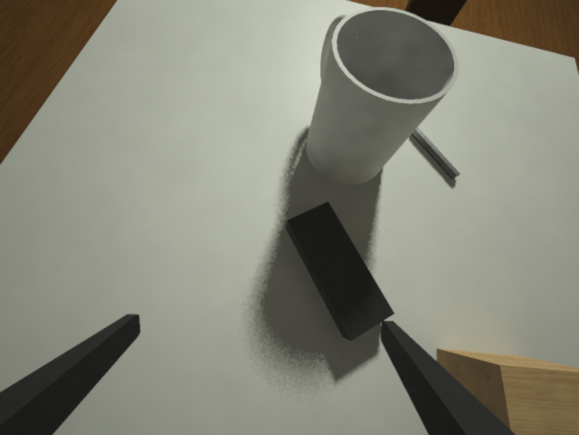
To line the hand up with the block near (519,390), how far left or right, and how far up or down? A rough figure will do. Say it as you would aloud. Right: fifteen centimetres and down: seven centimetres.
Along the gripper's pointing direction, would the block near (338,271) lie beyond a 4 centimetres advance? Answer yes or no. Yes.
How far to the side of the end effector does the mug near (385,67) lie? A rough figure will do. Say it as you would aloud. Right: nine centimetres.
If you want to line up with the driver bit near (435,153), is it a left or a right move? Right.
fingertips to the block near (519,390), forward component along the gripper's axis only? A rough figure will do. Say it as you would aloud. Four centimetres.
